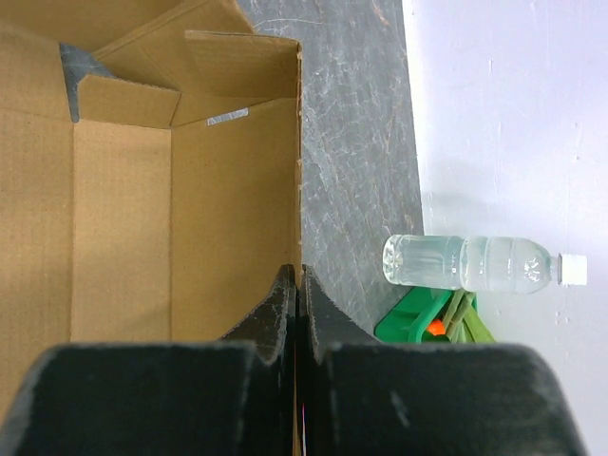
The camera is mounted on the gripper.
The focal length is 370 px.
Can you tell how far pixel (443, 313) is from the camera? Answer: Pixel (443, 313) sits about 53.6 cm away.
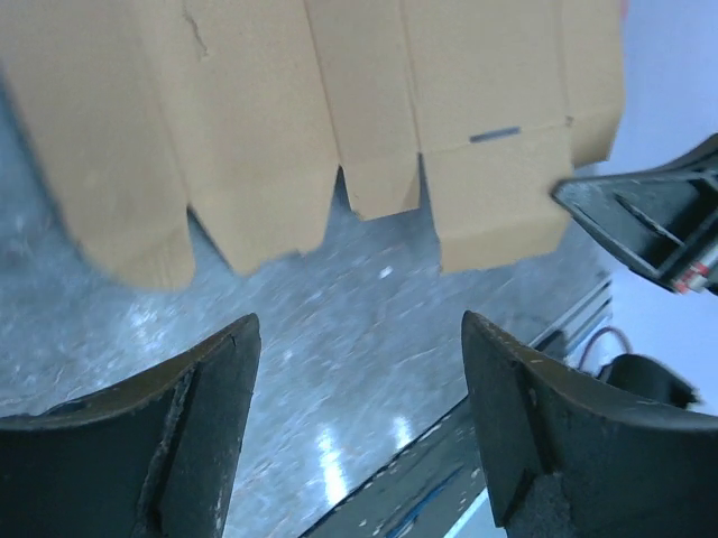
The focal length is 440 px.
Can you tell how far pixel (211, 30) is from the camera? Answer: Pixel (211, 30) sits about 20.9 cm away.
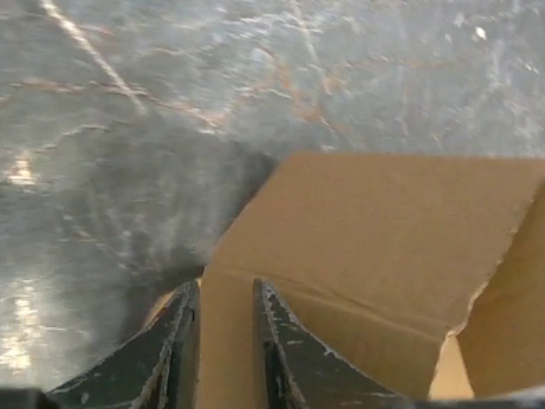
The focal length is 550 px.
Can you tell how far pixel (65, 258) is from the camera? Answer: Pixel (65, 258) sits about 16.9 cm away.
